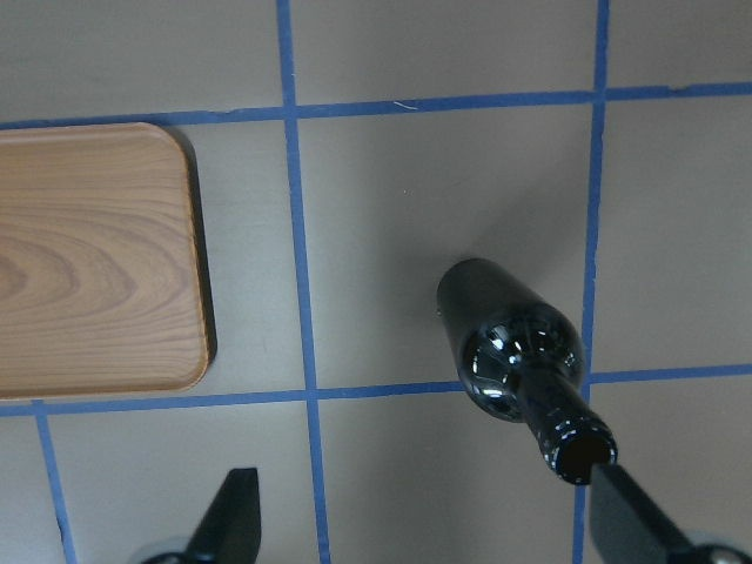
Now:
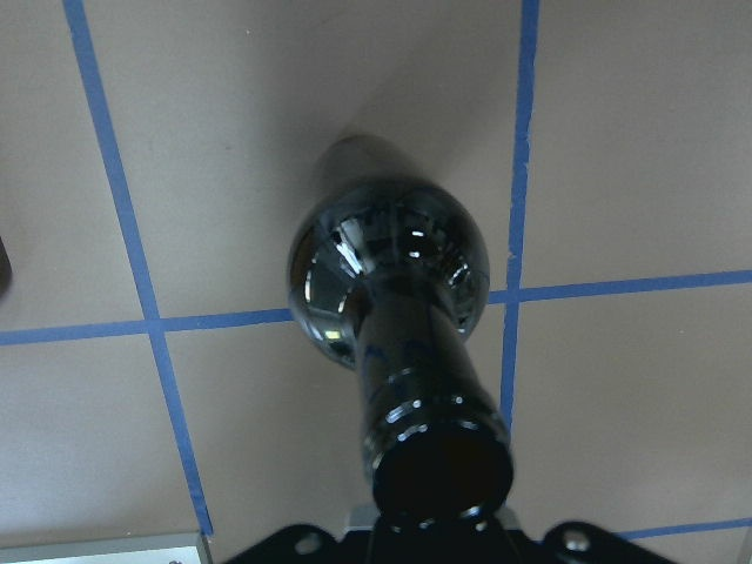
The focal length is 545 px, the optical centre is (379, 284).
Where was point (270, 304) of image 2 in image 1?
[399, 380]
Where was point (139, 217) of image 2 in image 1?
[314, 313]
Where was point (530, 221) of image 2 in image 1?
[598, 321]
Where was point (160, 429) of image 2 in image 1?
[303, 480]
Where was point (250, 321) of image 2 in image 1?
[383, 393]
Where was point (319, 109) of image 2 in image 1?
[447, 241]
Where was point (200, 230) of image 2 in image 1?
[355, 323]
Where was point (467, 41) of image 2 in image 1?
[551, 197]
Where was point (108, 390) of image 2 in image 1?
[270, 445]
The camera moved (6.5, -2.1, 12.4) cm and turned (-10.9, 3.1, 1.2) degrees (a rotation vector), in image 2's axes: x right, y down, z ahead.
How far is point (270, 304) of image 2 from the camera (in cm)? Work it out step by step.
In image 1: (399, 380)
Lens distortion: small
Corrected for the turn = (399, 380) rotated by (10.9, -3.1, -1.2) degrees = (370, 275)
Disparity in x = 370 − 270 = 100 px
Pixels from centre = 370 − 379 = -9 px
Depth = (focal length × move right − pixels from centre × move ahead) / disparity = (545 × 6.5 − (-9) × 12.4) / 100 = (3542.5 − (-111.6)) / 100 = 3654.1 / 100 = 36.5 cm
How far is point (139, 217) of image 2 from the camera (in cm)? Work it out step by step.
In image 1: (314, 313)
Lens distortion: small
Corrected for the turn = (314, 313) rotated by (10.9, -3.1, -1.2) degrees = (283, 210)
Disparity in x = 283 − 139 = 144 px
Pixels from centre = 283 − 379 = -96 px
Depth = (focal length × move right − pixels from centre × move ahead) / disparity = (545 × 6.5 − (-96) × 12.4) / 144 = (3542.5 − (-1190.4)) / 144 = 4732.9 / 144 = 32.9 cm
